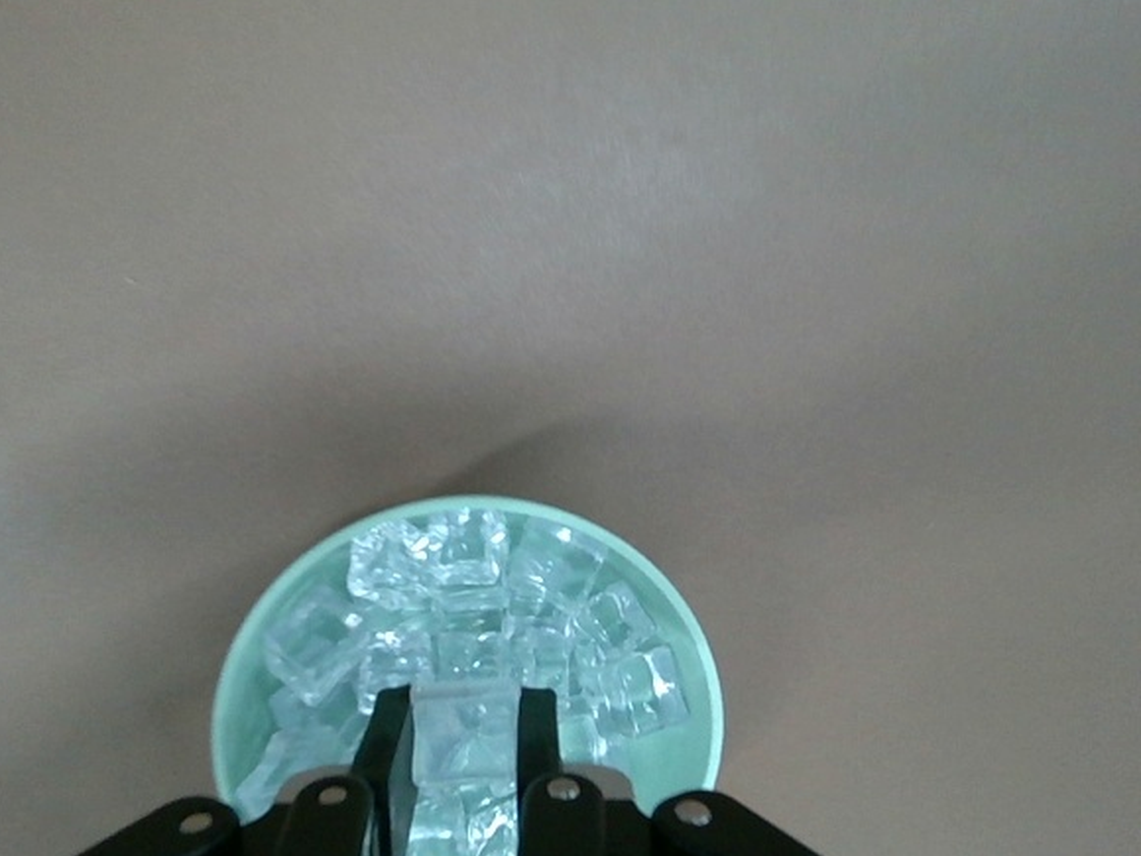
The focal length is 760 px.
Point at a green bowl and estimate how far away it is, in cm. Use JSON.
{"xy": [675, 760], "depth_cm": 21.1}
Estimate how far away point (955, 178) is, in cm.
23.6
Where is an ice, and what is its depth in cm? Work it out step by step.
Position in the image: (311, 646)
Edges: (280, 679), (353, 607)
Span in pixels = √((353 − 280)² + (679 − 607)²) = 103 px
Physical span ≈ 2.8 cm
Depth = focal length × physical span / span in pixels = 760 × 2.8 / 103 = 20.7 cm
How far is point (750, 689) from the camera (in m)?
0.26
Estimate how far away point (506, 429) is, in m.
0.24
